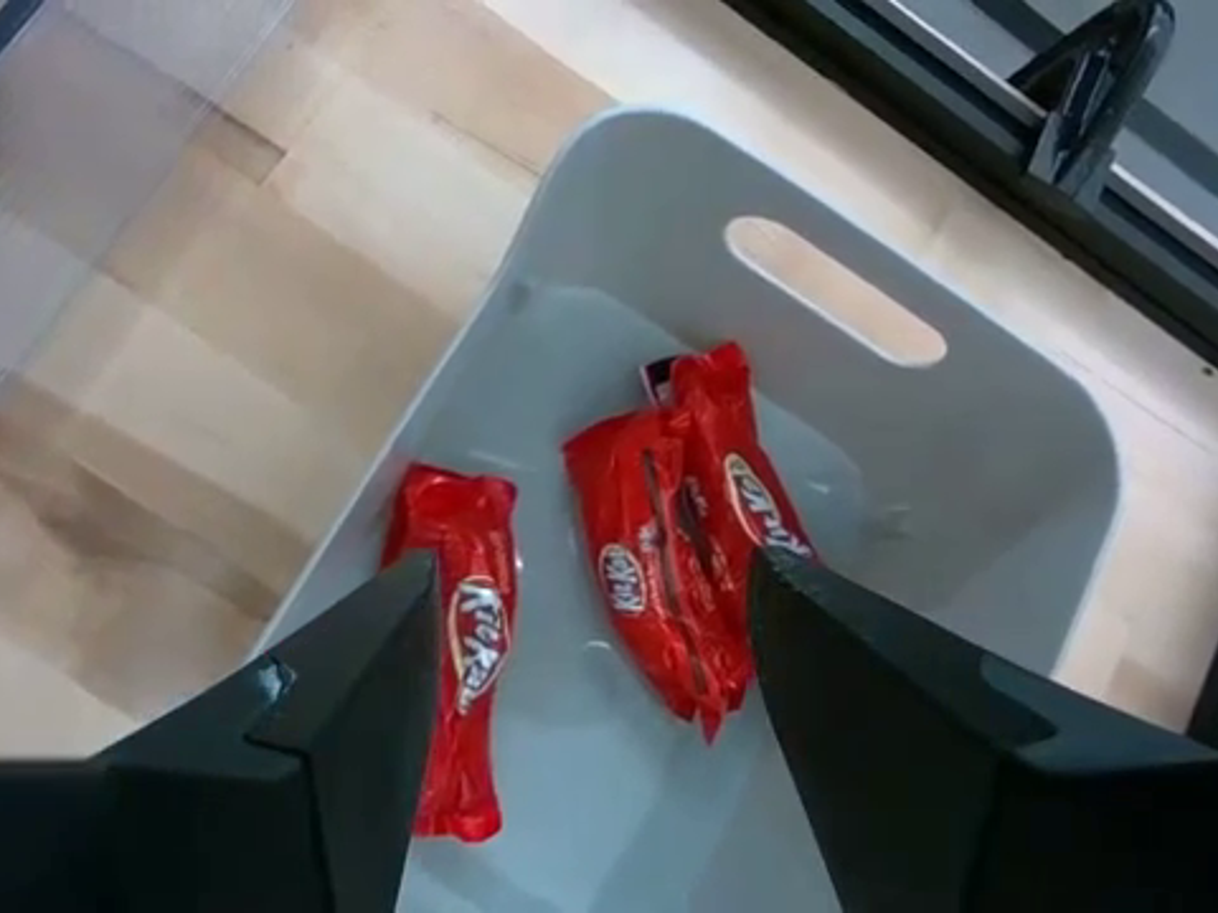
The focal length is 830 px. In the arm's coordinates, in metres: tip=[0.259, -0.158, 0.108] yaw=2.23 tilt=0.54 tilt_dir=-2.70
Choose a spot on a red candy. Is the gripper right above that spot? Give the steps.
Red candy: at (455, 508)
Where the gripper would land: (526, 594)
Gap right in the picture: about -0.020 m
Gap up in the picture: about 0.020 m
Picture right, in the arm's axes = (cos(yaw), sin(yaw)) = (cos(2.23), sin(2.23)) = (-0.612, 0.790)
Picture up, in the arm's axes = (-sin(yaw), cos(yaw)) = (-0.790, -0.612)
Move = gap right * picture right + gap up * picture up = -0.020 * (-0.612, 0.790) + 0.020 * (-0.790, -0.612) = (-0.004, -0.028) m
Target = tip + move = (0.259, -0.158) + (-0.004, -0.028) = (0.255, -0.186) m
Distance to move = sqrt((-0.004)^2 + (-0.028)^2) = 0.028 m
Lined up (within 0.02 m)? 0.028 >= 0.02, so no
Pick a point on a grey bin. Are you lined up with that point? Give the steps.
Grey bin: at (945, 460)
Where the gripper would land: (526, 594)
Gap right in the picture: about 0.100 m
Gap up in the picture: about 0.033 m
Picture right, in the arm's axes = (cos(yaw), sin(yaw)) = (cos(2.23), sin(2.23)) = (-0.612, 0.790)
Picture up, in the arm's axes = (-sin(yaw), cos(yaw)) = (-0.790, -0.612)
Move = gap right * picture right + gap up * picture up = 0.100 * (-0.612, 0.790) + 0.033 * (-0.790, -0.612) = (-0.087, 0.059) m
Target = tip + move = (0.259, -0.158) + (-0.087, 0.059) = (0.172, -0.099) m
Distance to move = sqrt((-0.087)^2 + 0.059^2) = 0.105 m
Lined up (within 0.02 m)? 0.105 >= 0.02, so no
